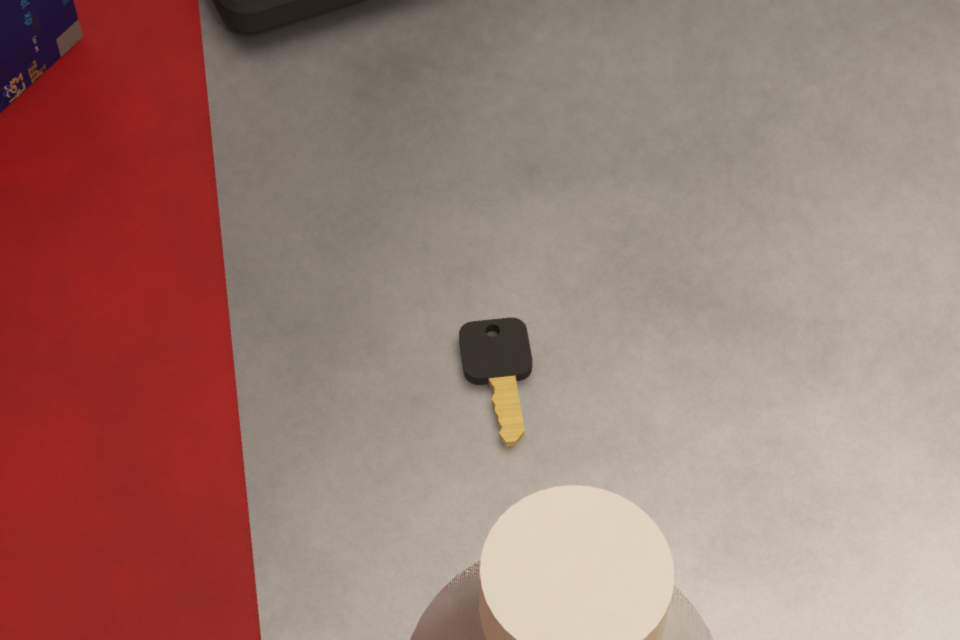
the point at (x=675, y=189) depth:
0.50 m
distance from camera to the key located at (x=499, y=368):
0.46 m
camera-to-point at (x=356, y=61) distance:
0.53 m
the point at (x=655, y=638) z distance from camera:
0.27 m
